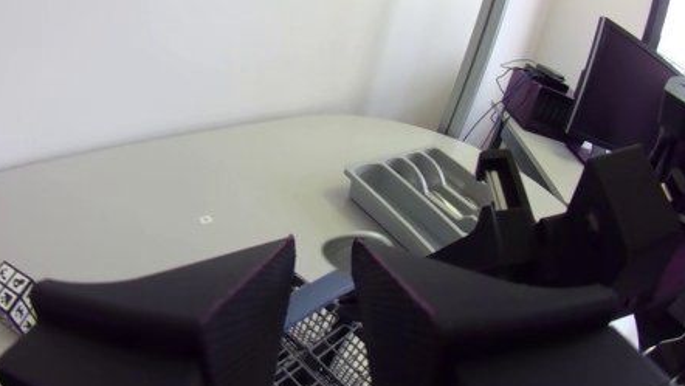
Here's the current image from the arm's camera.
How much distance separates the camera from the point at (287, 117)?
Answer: 35 inches
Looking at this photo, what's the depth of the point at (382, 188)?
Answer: 27 inches
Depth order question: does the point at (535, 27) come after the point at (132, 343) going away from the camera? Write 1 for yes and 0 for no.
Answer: 1
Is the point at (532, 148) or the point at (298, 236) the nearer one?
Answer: the point at (298, 236)
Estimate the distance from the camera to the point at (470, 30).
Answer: 48 inches
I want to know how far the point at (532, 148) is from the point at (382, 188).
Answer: 31 inches
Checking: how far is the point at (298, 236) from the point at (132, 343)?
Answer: 20 inches
